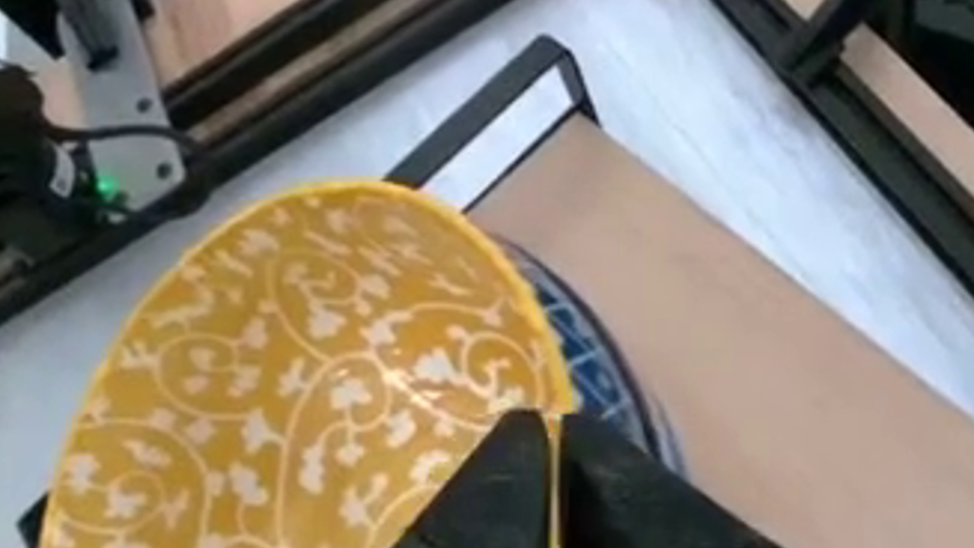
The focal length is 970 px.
left or right the bowl near (317,367) = left
